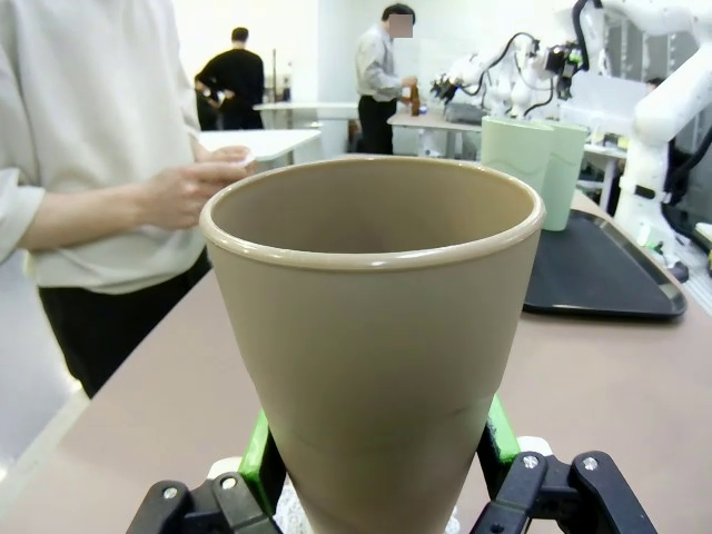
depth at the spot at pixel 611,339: 32.2 centimeters.
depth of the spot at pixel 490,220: 10.8 centimeters.
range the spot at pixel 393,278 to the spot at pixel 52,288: 56.0 centimeters.
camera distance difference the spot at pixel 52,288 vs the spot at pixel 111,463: 23.9 centimeters.
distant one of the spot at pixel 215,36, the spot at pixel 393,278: The spot at pixel 215,36.
